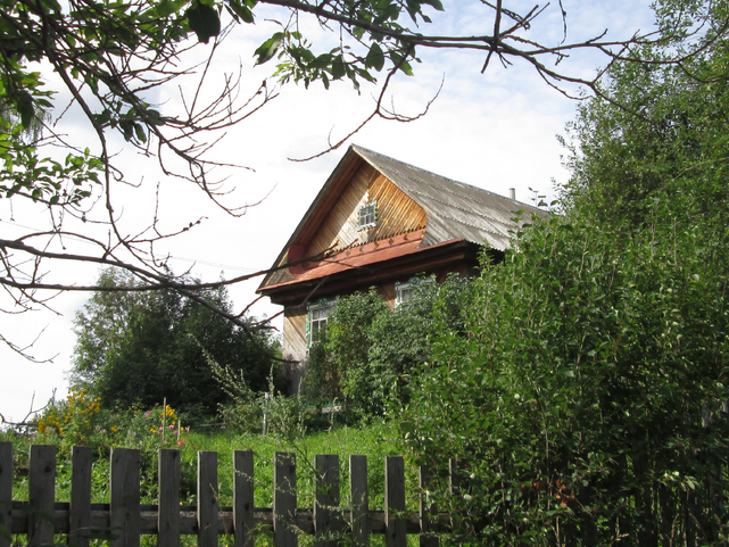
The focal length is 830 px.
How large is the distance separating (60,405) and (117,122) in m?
7.39

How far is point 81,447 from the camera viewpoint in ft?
10.5

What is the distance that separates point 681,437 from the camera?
3536 mm

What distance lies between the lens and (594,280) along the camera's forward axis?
11.8ft

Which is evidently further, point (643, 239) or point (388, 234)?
point (643, 239)

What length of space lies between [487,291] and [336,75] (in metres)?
1.77

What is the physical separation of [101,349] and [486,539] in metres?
20.1

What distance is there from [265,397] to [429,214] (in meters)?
12.3

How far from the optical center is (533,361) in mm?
3469

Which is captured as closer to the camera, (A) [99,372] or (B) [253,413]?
(B) [253,413]

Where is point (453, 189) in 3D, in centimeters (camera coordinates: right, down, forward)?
(229, -217, 2134)

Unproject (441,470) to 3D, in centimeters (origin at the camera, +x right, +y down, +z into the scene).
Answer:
(35, 88, 375)

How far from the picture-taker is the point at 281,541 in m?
3.48

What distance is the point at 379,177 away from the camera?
18929 millimetres

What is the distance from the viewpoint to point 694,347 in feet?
11.9

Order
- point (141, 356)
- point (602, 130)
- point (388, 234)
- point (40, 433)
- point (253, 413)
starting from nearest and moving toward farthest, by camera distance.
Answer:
point (388, 234) → point (253, 413) → point (40, 433) → point (602, 130) → point (141, 356)

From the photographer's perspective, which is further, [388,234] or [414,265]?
[414,265]

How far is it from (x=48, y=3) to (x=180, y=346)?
1736 centimetres

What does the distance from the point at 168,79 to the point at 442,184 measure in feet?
62.3

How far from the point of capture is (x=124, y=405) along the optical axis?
744 inches

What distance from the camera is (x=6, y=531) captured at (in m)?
1.55

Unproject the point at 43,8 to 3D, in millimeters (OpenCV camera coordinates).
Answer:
(-751, -621, 1946)

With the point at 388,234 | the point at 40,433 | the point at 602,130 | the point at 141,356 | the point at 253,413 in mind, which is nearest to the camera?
the point at 388,234
